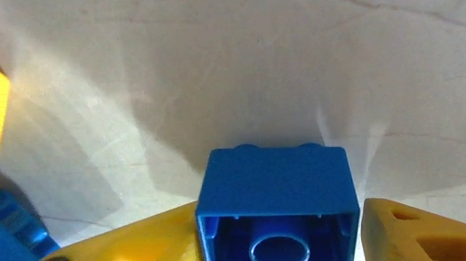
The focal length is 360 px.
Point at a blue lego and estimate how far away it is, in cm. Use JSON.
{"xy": [277, 209], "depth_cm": 7.3}
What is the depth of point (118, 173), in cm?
9.4
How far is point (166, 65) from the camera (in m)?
0.08
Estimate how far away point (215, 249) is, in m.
0.08
